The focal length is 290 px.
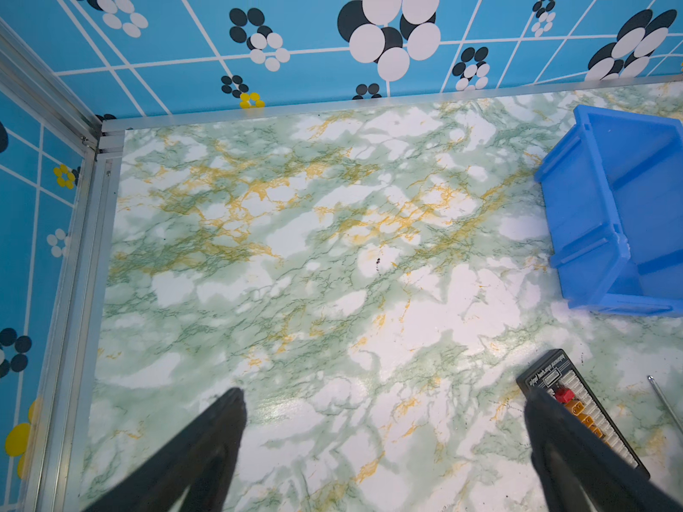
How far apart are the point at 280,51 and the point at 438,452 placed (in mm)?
525

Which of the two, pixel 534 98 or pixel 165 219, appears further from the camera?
pixel 534 98

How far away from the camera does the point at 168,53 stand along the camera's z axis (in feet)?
1.321

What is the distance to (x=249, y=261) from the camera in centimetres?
38.3

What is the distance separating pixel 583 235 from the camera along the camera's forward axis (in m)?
0.311

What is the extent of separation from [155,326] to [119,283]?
0.068 metres

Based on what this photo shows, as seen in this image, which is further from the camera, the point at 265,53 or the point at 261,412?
the point at 265,53

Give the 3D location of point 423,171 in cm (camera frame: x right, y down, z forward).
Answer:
(13.0, -12.4, 42.7)

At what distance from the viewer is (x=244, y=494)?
0.310m

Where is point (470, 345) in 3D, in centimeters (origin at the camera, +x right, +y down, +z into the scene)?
(16.3, 10.4, 34.6)

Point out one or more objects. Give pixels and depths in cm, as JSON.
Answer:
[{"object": "shaft", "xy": [675, 420], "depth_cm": 30.8}, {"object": "blue bin", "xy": [648, 212], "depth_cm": 35.1}]

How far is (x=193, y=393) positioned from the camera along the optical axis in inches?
13.25

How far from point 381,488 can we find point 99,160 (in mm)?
537

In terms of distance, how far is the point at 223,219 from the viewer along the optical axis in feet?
1.317

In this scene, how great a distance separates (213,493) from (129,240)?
1.254 ft

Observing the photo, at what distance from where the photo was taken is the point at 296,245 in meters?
0.390

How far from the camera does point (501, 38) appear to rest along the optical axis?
0.434 metres

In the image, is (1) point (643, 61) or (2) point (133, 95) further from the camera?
(1) point (643, 61)
